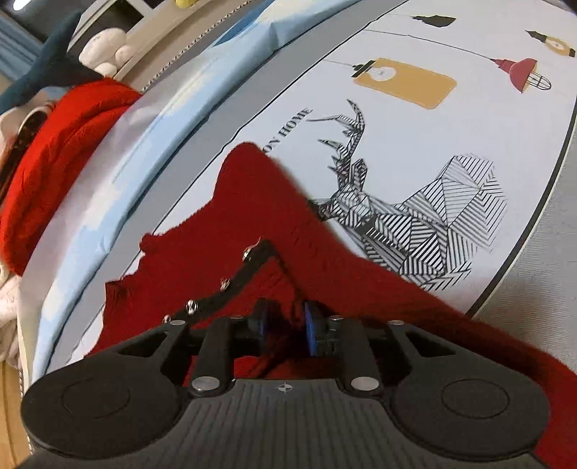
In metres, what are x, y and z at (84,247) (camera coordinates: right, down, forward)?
(-0.426, 0.010, 0.458)

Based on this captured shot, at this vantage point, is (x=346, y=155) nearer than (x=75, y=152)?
Yes

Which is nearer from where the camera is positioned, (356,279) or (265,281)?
(356,279)

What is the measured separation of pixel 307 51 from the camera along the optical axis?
13.67 inches

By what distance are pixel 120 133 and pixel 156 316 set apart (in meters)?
0.450

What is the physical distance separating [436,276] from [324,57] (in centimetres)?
33.2

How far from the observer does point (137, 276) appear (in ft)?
0.996

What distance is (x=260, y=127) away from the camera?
1.027 feet

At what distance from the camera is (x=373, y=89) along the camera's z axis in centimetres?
24.6

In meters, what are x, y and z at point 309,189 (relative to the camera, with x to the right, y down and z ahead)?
(0.021, -0.047, 0.236)

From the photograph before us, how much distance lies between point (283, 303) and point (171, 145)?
0.372m

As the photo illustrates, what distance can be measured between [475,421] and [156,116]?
0.632 meters

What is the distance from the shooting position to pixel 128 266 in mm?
357

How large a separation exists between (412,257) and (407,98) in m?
0.164

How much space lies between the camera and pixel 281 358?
14.3 centimetres

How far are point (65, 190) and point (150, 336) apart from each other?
0.613 metres

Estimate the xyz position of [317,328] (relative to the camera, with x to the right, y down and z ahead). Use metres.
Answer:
(0.012, 0.032, 0.097)

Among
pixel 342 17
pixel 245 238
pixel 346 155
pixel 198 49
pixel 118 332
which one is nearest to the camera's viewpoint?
pixel 245 238

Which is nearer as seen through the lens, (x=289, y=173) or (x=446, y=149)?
(x=446, y=149)

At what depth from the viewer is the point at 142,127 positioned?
0.484 meters

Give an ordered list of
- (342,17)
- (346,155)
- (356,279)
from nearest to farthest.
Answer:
(356,279), (346,155), (342,17)

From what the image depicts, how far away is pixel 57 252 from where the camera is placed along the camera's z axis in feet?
1.601

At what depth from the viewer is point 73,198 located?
47.8 cm
